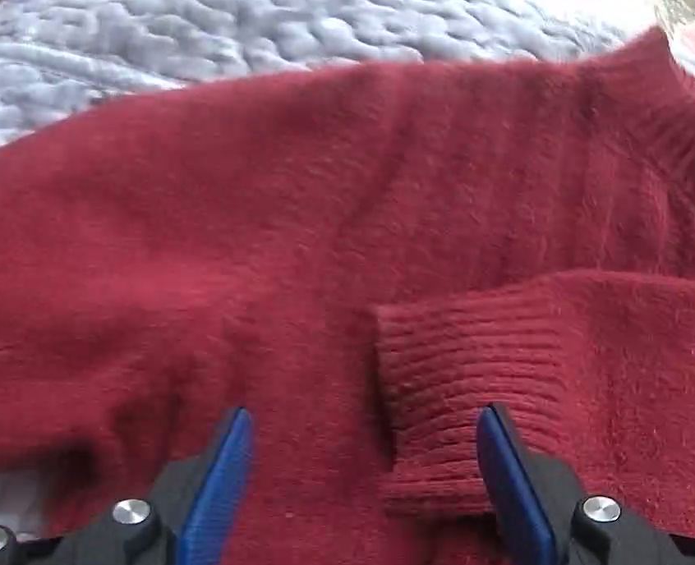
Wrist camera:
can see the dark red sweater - yes
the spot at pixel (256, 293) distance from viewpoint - 7.0 inches
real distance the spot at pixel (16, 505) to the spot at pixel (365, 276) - 6.2 inches
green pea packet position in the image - not in frame
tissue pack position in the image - not in the image
